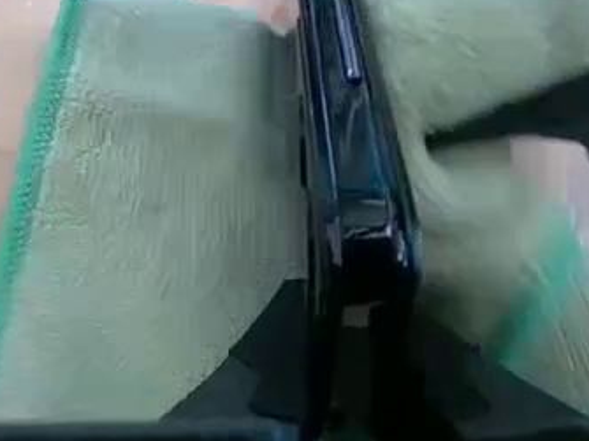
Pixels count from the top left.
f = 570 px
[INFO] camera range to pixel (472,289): 5.3 in.
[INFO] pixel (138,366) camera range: 5.0 in.
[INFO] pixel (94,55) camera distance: 6.6 in.
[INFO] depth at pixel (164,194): 5.9 in.
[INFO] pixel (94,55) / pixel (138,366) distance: 3.7 in.
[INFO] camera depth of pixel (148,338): 5.1 in.
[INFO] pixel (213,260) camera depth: 5.6 in.
